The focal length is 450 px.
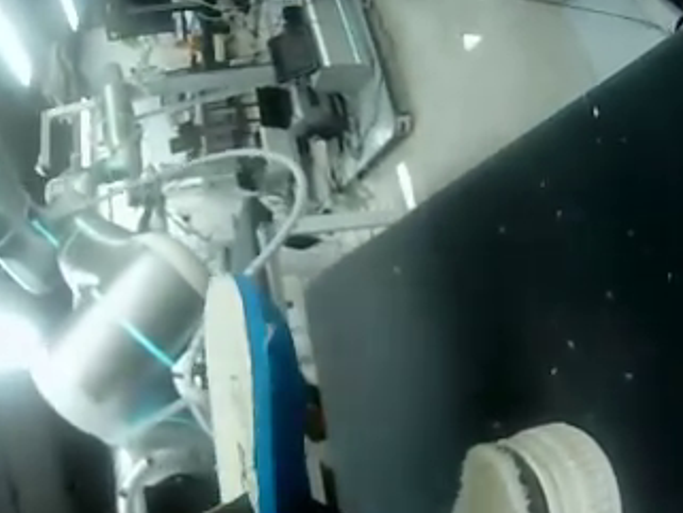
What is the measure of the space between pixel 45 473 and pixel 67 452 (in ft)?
2.378

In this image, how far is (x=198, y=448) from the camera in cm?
30.5

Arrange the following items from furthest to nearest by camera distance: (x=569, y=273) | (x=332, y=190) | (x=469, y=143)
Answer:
(x=332, y=190) → (x=469, y=143) → (x=569, y=273)

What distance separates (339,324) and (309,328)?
0.176 m

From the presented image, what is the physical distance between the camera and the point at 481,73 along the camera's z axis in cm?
129.1

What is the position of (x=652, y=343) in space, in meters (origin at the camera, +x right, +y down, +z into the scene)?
(0.121, 0.026, 0.141)

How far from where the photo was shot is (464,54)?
1351 mm

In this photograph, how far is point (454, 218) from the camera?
276mm

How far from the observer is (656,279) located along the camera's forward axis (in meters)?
0.139

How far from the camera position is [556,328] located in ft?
0.644

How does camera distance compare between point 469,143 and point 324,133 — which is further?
point 324,133

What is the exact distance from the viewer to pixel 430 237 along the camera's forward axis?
0.306 m

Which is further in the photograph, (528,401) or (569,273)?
(528,401)

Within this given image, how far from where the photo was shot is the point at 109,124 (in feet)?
5.492

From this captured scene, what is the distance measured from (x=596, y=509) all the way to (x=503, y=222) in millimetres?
147

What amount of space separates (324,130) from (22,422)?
13.805ft

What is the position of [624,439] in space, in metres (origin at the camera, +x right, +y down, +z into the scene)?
(0.124, 0.069, 0.152)

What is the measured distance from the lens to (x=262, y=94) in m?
2.321

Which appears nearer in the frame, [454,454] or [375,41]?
[454,454]

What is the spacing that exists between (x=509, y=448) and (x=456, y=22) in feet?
4.943

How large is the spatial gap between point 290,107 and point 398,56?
0.777 m

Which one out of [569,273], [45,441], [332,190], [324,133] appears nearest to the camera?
[569,273]

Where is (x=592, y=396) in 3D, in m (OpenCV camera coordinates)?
(0.115, 0.056, 0.173)
